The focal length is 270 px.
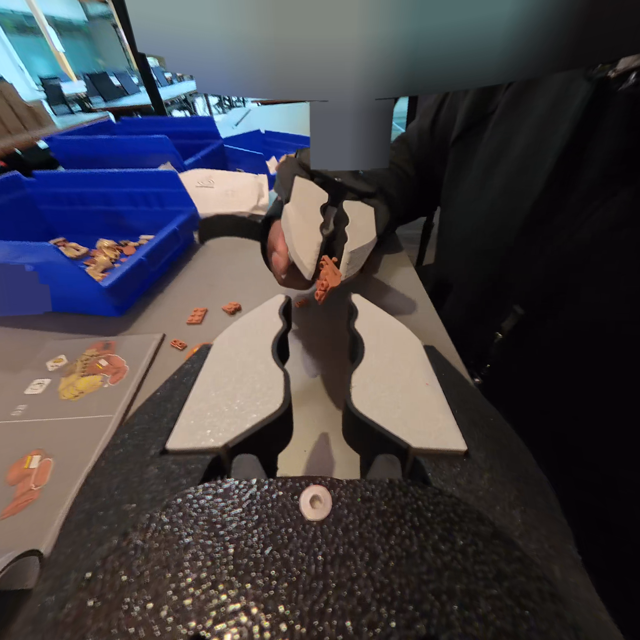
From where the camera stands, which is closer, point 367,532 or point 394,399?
point 367,532

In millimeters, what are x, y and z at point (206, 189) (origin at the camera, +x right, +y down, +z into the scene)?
(-202, -232, 479)

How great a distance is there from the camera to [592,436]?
0.489 feet

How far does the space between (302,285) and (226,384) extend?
202mm

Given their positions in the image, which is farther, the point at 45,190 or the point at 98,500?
the point at 45,190

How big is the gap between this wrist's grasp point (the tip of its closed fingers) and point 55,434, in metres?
0.248

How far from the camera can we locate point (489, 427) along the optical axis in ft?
0.219

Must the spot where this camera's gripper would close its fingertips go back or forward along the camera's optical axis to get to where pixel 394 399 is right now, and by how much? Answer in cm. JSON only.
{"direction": "back", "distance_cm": 6.9}

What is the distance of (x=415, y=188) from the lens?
1.237ft

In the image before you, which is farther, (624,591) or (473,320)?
(473,320)

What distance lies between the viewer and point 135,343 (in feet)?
0.932

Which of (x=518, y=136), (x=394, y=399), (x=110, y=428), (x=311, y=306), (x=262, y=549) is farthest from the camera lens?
(x=311, y=306)

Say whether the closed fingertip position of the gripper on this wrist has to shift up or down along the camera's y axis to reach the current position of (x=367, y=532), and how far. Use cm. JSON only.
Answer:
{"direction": "down", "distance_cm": 4.7}

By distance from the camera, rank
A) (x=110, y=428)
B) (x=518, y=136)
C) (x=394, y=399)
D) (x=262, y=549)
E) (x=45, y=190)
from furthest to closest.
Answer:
(x=45, y=190)
(x=110, y=428)
(x=518, y=136)
(x=394, y=399)
(x=262, y=549)

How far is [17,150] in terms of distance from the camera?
5.645ft

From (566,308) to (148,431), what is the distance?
0.216 metres

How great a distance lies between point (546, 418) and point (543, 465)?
1.28 inches

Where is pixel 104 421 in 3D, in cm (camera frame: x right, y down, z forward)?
(-17.9, 8.4, 22.3)

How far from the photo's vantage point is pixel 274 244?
189 mm

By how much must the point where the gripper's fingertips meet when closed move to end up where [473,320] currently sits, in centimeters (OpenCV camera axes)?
(13.9, 1.1, 10.0)

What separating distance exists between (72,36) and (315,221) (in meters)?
7.741

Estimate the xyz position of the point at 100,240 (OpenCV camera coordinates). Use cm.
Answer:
(-35.9, -12.9, 43.9)

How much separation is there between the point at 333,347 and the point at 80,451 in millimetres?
221

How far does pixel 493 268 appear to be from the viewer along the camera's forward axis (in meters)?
0.216

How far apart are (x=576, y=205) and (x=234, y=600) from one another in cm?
22.7

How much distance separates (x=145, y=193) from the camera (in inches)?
16.00

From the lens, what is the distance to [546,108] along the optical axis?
0.577ft
